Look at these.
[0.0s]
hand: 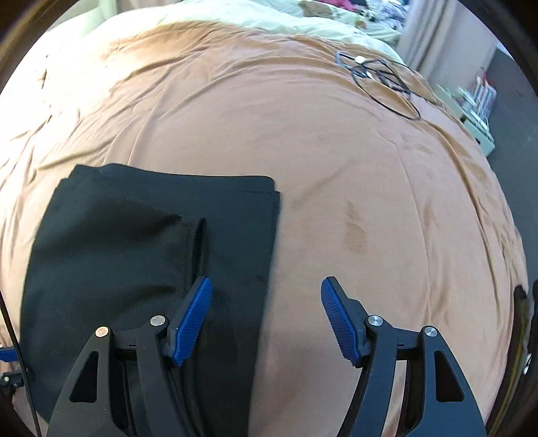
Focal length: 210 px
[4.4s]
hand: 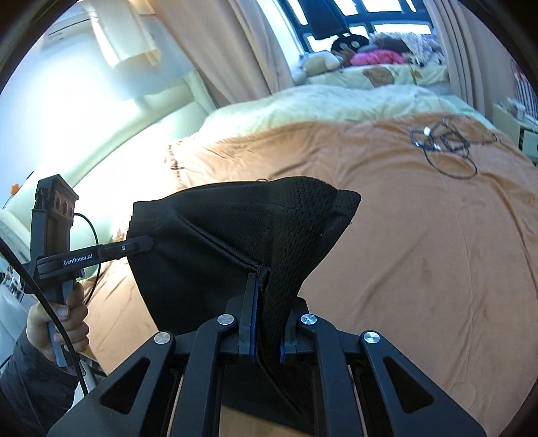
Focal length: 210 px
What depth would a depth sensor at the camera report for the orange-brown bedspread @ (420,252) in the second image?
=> Estimated at 28.6 cm.
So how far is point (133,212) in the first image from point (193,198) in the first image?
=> approx 5.4 cm
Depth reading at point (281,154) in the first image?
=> 21.0 cm.
